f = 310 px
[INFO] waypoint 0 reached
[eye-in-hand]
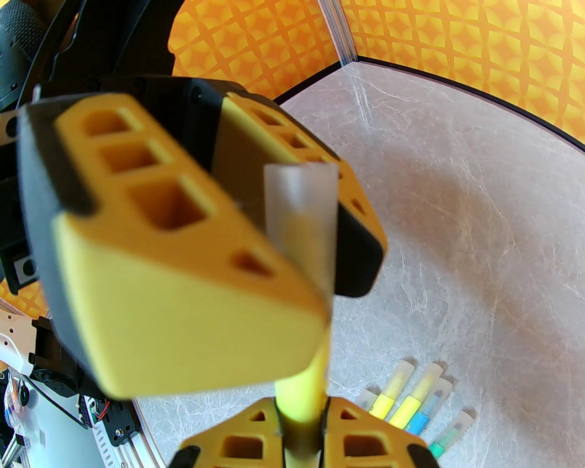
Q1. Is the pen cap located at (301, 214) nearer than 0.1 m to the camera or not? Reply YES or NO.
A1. YES

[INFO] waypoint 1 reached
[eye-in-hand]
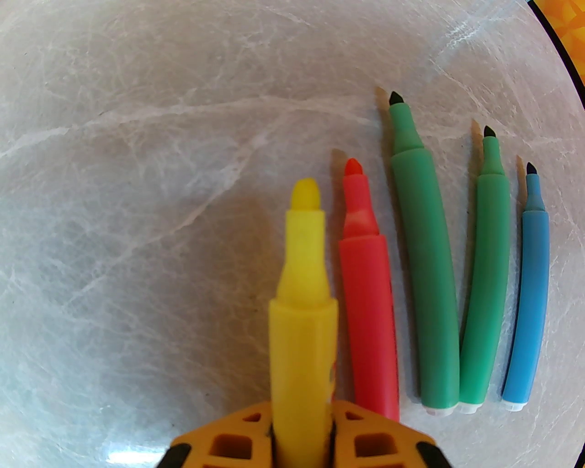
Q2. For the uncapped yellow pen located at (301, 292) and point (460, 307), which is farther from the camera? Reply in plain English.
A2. My answer is point (460, 307).

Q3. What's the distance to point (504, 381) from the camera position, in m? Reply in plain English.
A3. Around 0.115 m.

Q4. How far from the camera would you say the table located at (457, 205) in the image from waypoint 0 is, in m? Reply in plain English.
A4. It's about 0.319 m away.

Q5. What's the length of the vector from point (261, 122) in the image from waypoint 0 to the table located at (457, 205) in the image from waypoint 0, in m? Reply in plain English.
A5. Close to 0.312 m.

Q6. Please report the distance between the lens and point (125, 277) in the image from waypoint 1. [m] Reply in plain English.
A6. Approximately 0.086 m.

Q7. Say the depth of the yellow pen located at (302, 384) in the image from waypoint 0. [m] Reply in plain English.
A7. 0.072 m from the camera.

